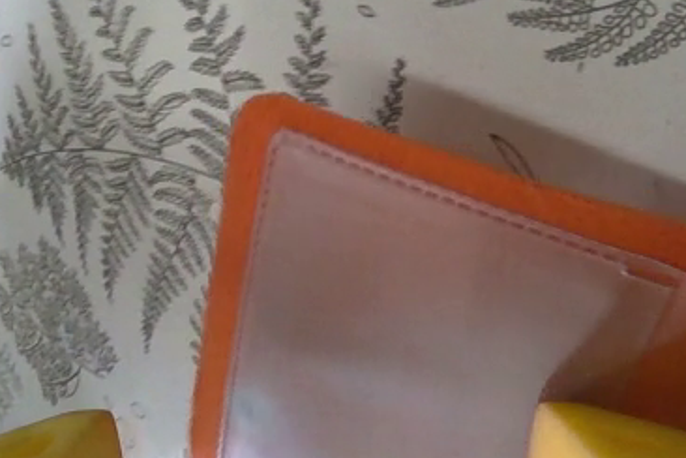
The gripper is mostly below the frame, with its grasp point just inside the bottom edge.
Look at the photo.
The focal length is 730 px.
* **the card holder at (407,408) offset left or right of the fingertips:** right: 1.1 cm
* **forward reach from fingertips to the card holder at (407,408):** 0.9 cm
